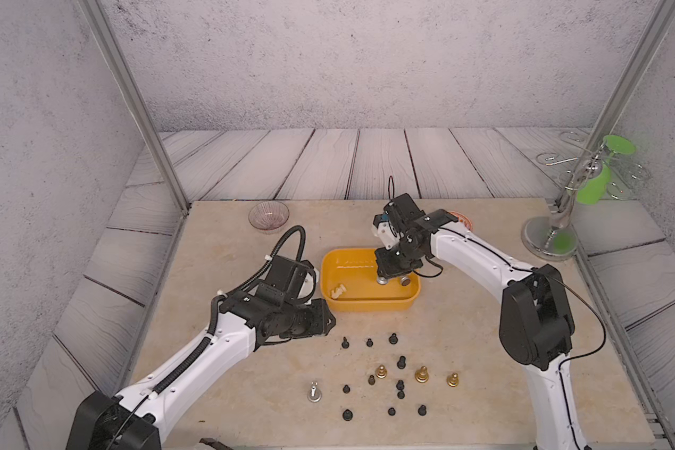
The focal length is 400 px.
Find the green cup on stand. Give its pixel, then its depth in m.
(589, 193), 1.014 m
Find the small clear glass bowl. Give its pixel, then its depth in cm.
(268, 216), 118.3 cm
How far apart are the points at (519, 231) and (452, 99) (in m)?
0.430
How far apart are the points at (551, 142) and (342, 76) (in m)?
0.608
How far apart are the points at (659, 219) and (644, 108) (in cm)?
26.1
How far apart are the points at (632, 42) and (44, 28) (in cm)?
119.8
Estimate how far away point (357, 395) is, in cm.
86.5
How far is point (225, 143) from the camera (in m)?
1.110
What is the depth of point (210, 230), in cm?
118.4
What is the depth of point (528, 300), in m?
0.555
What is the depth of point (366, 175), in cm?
119.8
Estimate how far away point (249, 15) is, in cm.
86.5
